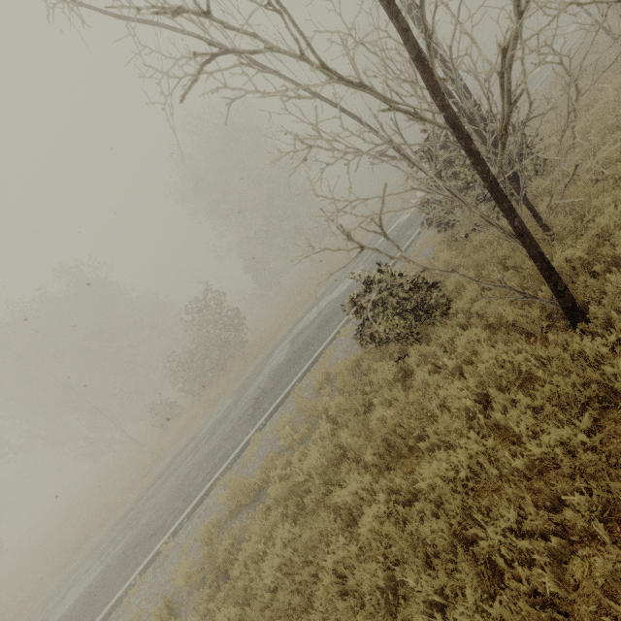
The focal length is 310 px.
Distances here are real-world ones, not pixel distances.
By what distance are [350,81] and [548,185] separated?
282 inches

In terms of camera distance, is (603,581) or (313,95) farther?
(313,95)

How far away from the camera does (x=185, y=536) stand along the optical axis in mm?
8289

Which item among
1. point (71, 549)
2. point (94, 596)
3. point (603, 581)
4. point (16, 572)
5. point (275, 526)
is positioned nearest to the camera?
point (603, 581)

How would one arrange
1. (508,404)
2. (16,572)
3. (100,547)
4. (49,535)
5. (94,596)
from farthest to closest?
1. (49,535)
2. (16,572)
3. (100,547)
4. (94,596)
5. (508,404)

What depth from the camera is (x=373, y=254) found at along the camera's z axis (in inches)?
642

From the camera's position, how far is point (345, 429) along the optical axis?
634 cm

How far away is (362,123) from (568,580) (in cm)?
715

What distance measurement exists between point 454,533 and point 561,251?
486cm

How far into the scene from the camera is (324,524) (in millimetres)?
5152

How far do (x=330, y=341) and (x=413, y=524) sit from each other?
25.8 feet

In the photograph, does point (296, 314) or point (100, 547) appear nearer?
point (100, 547)

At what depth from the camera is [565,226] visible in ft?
20.0

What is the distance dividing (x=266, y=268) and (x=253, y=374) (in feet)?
59.1

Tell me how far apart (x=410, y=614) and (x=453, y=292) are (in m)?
5.84

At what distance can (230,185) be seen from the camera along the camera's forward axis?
29938mm

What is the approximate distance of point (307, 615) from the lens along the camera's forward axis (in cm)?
392

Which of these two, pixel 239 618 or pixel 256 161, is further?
pixel 256 161

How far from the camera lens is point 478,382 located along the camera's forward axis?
16.1 feet

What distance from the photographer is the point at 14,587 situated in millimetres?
18562

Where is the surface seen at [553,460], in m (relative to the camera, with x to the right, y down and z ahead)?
(2.66, 1.64, 3.40)

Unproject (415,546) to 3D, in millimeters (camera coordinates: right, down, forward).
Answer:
(1285, 2883, 3789)
